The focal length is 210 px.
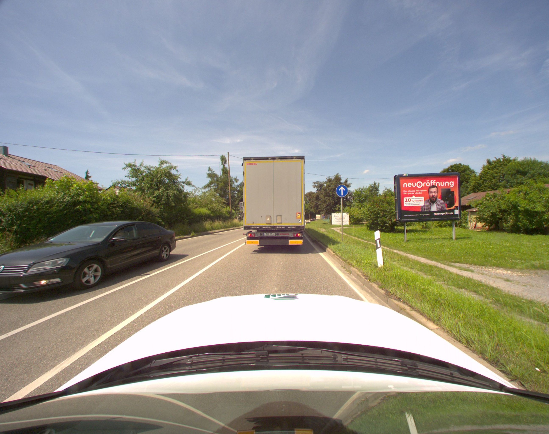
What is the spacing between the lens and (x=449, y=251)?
9.23 meters

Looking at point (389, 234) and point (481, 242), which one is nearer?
point (481, 242)

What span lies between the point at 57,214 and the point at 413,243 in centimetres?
1717

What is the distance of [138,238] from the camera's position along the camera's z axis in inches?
239

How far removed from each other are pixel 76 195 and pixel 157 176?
7322 mm

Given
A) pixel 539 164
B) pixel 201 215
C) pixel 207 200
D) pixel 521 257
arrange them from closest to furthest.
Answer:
pixel 521 257 → pixel 201 215 → pixel 207 200 → pixel 539 164

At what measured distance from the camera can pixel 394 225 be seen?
18.6 meters

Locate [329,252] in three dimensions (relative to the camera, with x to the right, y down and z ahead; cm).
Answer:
(204, 145, 824)

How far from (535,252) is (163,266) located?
46.2 ft

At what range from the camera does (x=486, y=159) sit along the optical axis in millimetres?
39807

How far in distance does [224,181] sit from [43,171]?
78.3ft

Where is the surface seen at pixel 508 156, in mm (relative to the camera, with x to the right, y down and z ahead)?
(42180, -10727, 37697)

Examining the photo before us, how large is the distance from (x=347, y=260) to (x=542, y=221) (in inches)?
631

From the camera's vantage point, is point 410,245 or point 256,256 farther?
point 410,245

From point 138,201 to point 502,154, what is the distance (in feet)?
187

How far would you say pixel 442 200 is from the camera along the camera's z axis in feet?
40.4

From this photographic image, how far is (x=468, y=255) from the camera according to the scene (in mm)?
8597

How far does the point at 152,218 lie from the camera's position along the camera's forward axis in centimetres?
1418

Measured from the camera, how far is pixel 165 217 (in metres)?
16.2

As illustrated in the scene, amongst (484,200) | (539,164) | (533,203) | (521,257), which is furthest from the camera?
(539,164)

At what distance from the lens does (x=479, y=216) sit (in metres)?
16.9

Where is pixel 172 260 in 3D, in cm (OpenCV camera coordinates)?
(-379, 159, 739)

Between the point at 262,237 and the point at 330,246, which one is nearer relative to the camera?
the point at 330,246
